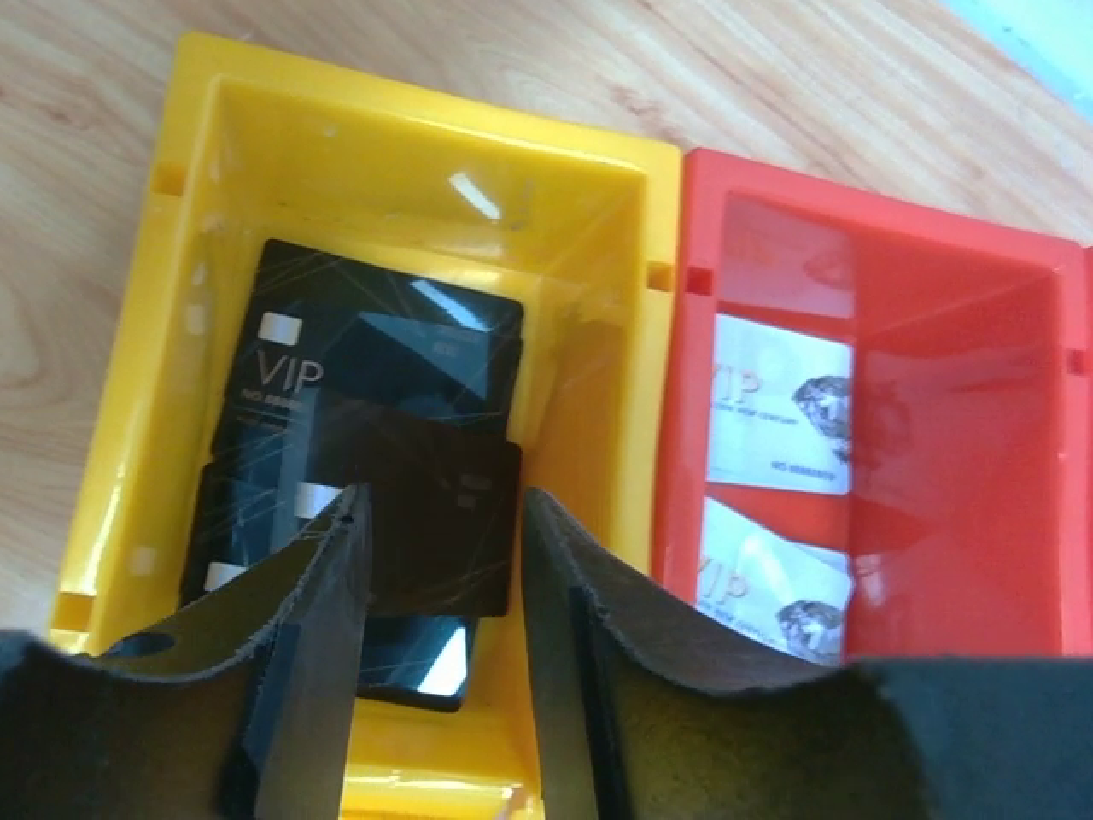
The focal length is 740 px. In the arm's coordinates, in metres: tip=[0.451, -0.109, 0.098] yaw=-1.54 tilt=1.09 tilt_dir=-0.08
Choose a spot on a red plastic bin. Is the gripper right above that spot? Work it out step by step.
Red plastic bin: pixel (946, 291)
Spot straight below the gripper: (395, 520)
Gap right in the picture: about 0.155 m
Gap up in the picture: about 0.066 m
Picture right, in the arm's axes = (cos(yaw), sin(yaw)) = (cos(-1.54), sin(-1.54)) = (0.031, -1.000)
Picture up, in the arm's axes = (-sin(yaw), cos(yaw)) = (1.000, 0.031)
Move = gap right * picture right + gap up * picture up = 0.155 * (0.031, -1.000) + 0.066 * (1.000, 0.031) = (0.071, -0.153) m
Target = tip + move = (0.451, -0.109) + (0.071, -0.153) = (0.522, -0.262) m
Length of the move = sqrt(0.071^2 + (-0.153)^2) = 0.169 m
Lined up (within 0.02 m)? 0.169 >= 0.02, so no
